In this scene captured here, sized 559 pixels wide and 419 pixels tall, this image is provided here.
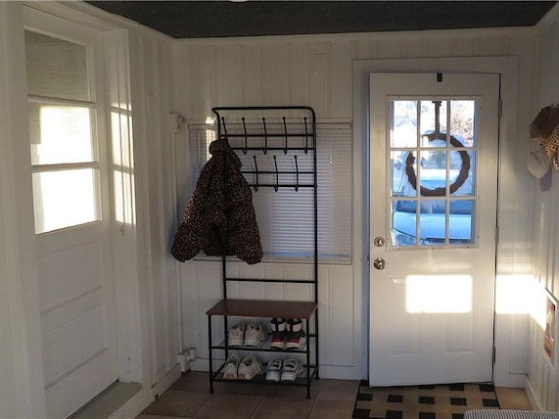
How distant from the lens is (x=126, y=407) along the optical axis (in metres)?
3.34

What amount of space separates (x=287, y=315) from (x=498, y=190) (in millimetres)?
1499

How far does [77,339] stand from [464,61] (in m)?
2.72

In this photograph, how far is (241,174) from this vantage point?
3.72 meters

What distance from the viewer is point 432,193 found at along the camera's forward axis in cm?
365

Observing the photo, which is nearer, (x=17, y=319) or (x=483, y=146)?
(x=17, y=319)

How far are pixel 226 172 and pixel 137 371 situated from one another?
4.24 feet

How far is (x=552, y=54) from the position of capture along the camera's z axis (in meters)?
3.21

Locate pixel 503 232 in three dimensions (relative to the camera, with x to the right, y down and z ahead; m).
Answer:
(1.38, 0.14, 3.67)

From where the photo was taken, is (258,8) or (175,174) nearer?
(258,8)

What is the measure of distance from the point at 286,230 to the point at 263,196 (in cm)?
27

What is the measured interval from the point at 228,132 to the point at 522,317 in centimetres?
219

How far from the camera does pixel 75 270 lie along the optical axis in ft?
10.2

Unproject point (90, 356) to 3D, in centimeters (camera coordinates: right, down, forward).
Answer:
(-103, 80, 328)

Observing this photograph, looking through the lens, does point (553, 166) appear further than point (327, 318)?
No

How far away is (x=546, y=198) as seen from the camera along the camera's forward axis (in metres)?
3.30

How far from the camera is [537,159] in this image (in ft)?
10.7

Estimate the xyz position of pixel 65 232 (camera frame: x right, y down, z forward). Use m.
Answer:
(-1.07, 0.11, 3.01)

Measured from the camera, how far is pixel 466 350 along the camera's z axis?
12.3 ft

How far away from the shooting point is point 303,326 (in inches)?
155

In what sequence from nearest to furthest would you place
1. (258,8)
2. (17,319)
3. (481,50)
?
(17,319), (258,8), (481,50)

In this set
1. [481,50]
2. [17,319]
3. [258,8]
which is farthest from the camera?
[481,50]

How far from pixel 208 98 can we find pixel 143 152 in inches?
25.2
